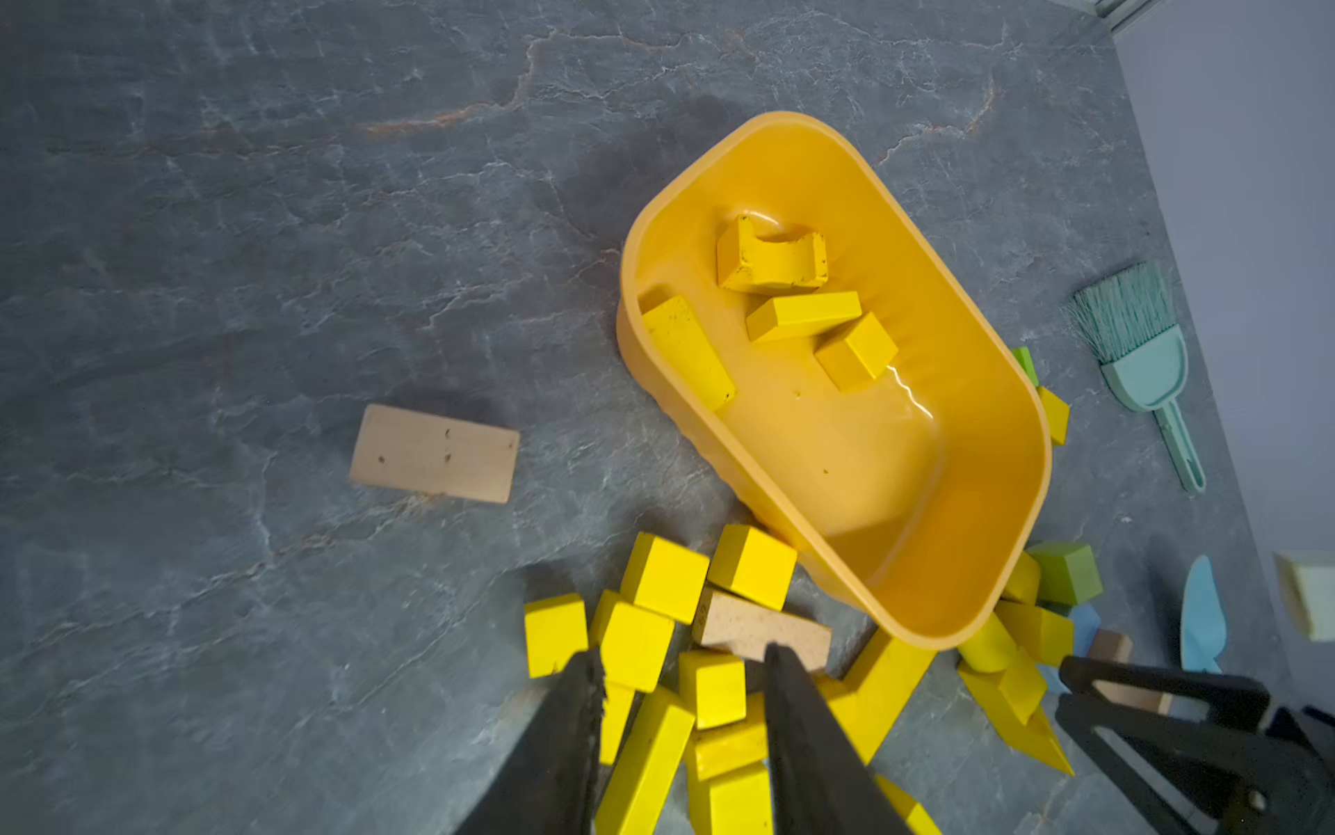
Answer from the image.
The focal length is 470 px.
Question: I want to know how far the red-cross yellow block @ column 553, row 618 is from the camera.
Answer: 20 centimetres.

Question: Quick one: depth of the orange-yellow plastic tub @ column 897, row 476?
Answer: 30 centimetres.

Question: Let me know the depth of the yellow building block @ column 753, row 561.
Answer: 23 centimetres.

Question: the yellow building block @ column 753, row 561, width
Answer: 4 centimetres.

